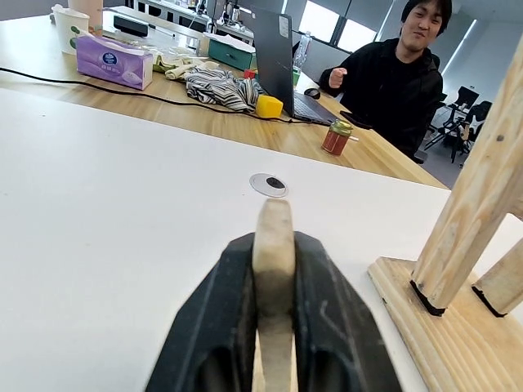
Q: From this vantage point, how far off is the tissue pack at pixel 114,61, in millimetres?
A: 493 millimetres
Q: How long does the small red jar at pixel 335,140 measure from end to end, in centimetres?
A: 7.3 centimetres
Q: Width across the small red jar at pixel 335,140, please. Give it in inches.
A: 2.0 inches
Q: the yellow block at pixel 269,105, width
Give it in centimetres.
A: 6.9 centimetres
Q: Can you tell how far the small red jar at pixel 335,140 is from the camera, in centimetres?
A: 56.3 centimetres
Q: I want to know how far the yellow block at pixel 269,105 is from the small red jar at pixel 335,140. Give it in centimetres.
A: 19.0 centimetres
